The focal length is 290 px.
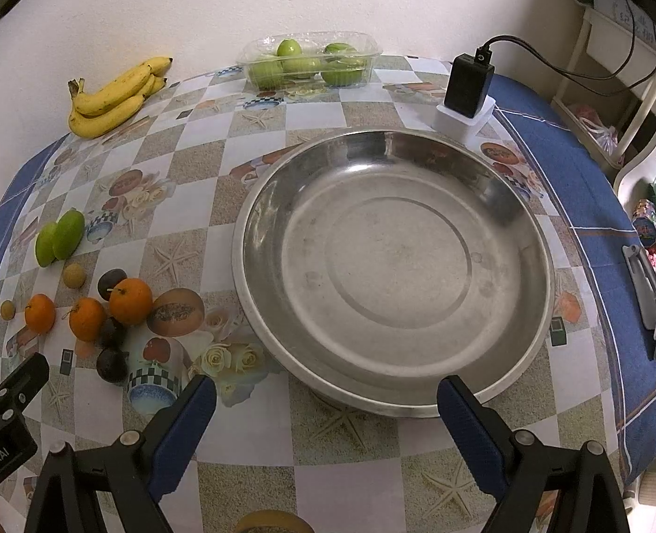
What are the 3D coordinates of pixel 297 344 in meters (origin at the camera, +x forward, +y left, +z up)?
(0.164, 0.018, -0.046)

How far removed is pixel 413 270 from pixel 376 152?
11.6 cm

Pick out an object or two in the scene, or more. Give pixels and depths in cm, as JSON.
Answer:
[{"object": "round steel bowl", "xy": [503, 352], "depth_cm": 16.2}]

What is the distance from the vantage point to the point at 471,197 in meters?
0.23

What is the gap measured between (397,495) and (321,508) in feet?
0.16

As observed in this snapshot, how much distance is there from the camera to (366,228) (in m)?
0.23

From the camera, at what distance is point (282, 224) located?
22.0cm

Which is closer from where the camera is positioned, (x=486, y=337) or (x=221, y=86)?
(x=486, y=337)

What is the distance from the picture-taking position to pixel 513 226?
205 mm

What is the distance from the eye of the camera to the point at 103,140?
341mm

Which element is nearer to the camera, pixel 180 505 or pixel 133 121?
pixel 180 505

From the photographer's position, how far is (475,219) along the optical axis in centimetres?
22.7

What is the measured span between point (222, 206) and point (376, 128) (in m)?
0.15

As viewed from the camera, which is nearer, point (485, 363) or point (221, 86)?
point (485, 363)

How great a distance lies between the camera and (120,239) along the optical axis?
23.3 centimetres

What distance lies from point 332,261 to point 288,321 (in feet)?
0.19

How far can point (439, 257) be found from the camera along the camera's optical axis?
0.21m

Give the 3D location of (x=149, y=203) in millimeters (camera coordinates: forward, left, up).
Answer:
(251, 182, 71)
